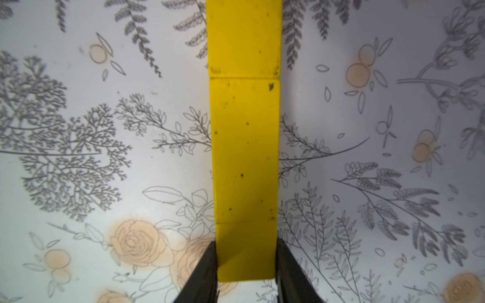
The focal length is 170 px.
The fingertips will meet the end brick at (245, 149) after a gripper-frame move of 0 millimeters left, 55 millimeters up and 5 millimeters forward.
